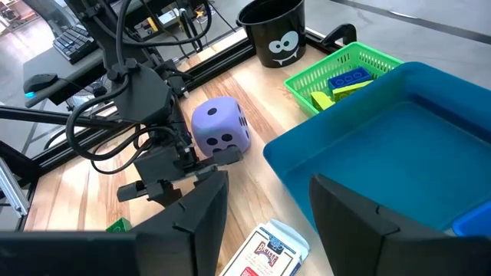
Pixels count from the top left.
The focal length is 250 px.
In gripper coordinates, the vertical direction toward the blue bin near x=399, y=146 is down.
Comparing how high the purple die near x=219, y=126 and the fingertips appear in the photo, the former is higher.
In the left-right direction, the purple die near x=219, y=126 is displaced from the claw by 5.1 centimetres left.
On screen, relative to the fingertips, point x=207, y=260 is lower.
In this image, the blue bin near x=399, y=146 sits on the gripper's right.
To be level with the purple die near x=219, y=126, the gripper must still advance 26.7 centimetres.
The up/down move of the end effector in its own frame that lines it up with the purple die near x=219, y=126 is 5.9 centimetres down.
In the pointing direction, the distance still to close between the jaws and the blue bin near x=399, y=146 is 22.1 centimetres.
